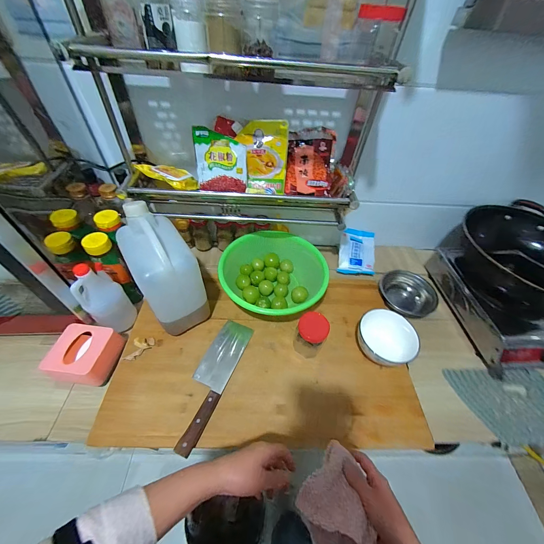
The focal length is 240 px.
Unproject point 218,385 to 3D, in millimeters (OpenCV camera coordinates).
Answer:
(-116, 249, 534)

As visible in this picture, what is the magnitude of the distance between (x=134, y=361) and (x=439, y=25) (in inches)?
36.44

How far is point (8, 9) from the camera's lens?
440 mm

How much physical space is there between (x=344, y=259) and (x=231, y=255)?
36.8cm

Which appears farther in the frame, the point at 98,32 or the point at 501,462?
the point at 501,462

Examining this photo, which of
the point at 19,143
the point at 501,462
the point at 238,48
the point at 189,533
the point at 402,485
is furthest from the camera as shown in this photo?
the point at 402,485

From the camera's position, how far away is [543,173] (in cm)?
109.5

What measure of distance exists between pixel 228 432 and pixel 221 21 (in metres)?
0.730

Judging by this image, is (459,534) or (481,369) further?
(459,534)

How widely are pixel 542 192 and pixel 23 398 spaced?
1958 millimetres

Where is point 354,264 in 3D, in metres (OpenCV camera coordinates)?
(0.266, -0.025, 0.785)

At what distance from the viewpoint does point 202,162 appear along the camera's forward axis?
1.893 feet

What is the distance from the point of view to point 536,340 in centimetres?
53.7

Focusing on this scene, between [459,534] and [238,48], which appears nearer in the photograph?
[238,48]

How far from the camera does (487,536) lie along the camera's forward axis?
103.4cm

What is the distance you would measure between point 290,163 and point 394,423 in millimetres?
647

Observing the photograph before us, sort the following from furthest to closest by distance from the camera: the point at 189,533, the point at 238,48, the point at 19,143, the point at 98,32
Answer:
the point at 189,533, the point at 19,143, the point at 98,32, the point at 238,48

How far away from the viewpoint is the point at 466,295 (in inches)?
26.70

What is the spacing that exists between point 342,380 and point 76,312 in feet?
2.039

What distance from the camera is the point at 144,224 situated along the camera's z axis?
476 mm

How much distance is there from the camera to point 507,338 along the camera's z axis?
1.878ft

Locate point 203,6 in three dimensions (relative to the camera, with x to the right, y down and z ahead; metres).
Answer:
(-0.108, -0.416, 0.383)

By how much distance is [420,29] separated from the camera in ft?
1.549
